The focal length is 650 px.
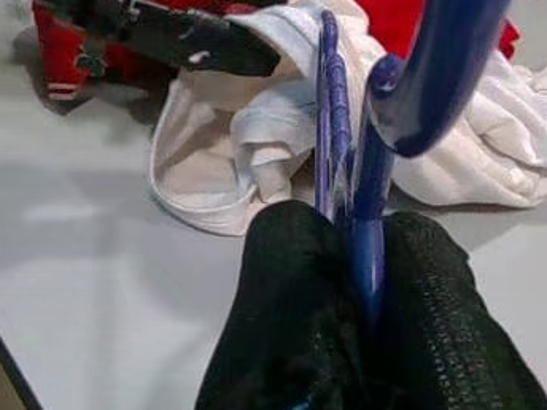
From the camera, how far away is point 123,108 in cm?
36.0

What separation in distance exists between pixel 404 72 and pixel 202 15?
0.226m

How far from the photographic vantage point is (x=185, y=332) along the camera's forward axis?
256 mm

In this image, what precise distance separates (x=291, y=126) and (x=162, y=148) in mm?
65

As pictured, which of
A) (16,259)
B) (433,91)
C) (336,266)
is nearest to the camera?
(433,91)

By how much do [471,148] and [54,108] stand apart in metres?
0.223

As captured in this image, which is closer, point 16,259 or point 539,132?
point 16,259

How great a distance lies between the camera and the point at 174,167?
314mm

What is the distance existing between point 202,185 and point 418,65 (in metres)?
0.264

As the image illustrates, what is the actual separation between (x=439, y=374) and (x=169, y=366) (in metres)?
0.196

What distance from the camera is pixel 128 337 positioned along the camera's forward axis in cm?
25.1

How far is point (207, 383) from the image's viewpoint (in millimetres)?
68

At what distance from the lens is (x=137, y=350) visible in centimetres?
24.7

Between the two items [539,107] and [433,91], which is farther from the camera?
[539,107]

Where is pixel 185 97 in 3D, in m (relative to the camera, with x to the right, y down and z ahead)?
(-0.041, -0.050, 0.300)

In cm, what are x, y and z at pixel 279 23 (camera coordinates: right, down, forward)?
(0.2, -7.1, 24.9)

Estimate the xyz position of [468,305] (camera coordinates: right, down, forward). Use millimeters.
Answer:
(21, 11, 68)

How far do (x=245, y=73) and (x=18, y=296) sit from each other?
0.428ft

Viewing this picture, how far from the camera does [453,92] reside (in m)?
0.052

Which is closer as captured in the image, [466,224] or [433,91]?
[433,91]

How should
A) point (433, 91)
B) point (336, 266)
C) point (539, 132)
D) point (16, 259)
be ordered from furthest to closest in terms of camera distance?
point (539, 132), point (16, 259), point (336, 266), point (433, 91)

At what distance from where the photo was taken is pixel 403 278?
0.240 feet

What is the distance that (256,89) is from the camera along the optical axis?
12.06 inches
